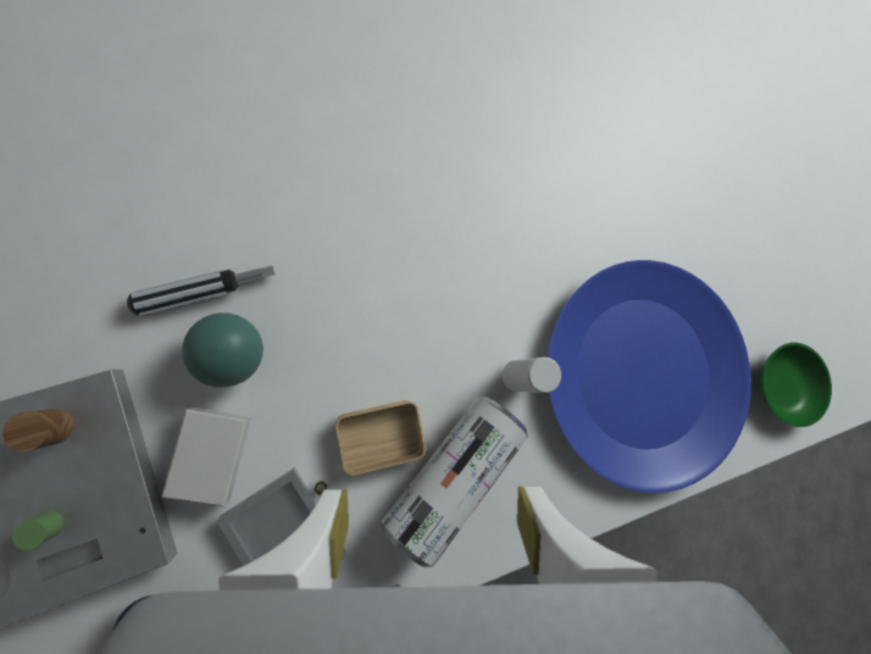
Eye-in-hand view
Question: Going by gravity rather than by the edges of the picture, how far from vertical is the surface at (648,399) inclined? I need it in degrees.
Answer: 90 degrees.

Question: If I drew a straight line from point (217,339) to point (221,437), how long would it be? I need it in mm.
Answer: 77 millimeters.

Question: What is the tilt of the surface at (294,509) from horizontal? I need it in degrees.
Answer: 0 degrees.

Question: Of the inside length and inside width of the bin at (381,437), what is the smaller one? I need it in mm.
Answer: 45 millimeters.

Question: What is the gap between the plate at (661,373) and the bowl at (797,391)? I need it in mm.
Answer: 13 millimeters.

